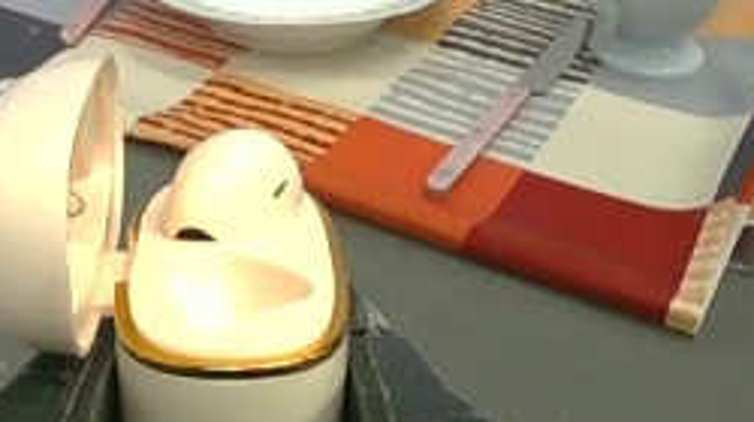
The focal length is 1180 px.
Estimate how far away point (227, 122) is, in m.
0.626
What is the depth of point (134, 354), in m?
0.108
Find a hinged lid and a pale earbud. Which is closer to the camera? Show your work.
Hinged lid: pixel (34, 197), depth: about 10.4 cm
Pale earbud: pixel (233, 191), depth: about 12.7 cm
Compare the depths: 10.4 < 12.7
Closer: hinged lid
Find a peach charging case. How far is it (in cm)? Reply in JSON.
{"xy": [227, 321], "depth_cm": 10.9}
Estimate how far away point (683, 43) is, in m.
0.672
